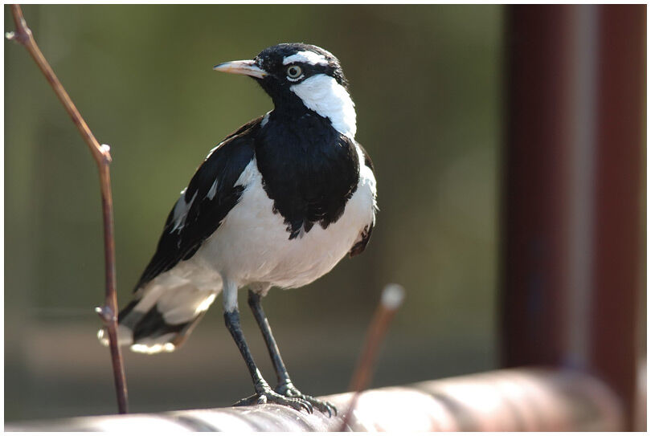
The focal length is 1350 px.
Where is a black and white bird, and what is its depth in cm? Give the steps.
Location: (262, 213)
Edge pixels: (172, 348), (339, 66)
Size in the image = √((339 - 172)² + (348 - 66)²) = 328 px
True size ≈ 16.6 cm
Distance = focal length × true size / size in the image = 1350 × 16.6 / 328 = 68.3 cm
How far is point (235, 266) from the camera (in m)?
0.699
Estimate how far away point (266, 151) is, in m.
0.655
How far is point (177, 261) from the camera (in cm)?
71.8
